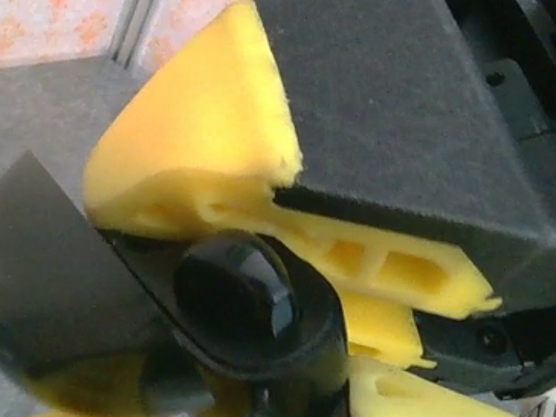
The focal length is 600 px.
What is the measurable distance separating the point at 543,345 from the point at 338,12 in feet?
0.23

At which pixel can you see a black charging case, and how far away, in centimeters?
(55, 298), 6.5 centimeters

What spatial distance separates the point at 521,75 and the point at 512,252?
3.5 centimetres

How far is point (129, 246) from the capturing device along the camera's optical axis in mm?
87

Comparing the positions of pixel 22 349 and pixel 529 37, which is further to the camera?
pixel 529 37

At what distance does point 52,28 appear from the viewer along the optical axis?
756 millimetres

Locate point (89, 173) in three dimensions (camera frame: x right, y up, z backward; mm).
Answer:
(-31, 6, -96)

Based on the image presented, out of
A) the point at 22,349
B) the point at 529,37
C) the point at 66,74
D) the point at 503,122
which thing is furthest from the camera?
the point at 66,74

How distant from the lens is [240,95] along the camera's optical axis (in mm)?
82

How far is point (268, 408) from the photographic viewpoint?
7.0cm

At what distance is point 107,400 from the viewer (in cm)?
6.6

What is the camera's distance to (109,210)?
0.299 ft

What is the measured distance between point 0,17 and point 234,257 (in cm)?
72.3

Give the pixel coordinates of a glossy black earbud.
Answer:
(239, 294)

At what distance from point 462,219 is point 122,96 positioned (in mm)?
766

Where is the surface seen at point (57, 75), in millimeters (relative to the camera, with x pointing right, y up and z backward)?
(-287, 173, -754)

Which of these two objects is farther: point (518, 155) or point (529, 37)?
point (529, 37)

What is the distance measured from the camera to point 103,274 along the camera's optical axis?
0.07 meters

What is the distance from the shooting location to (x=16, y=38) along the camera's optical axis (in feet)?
2.36
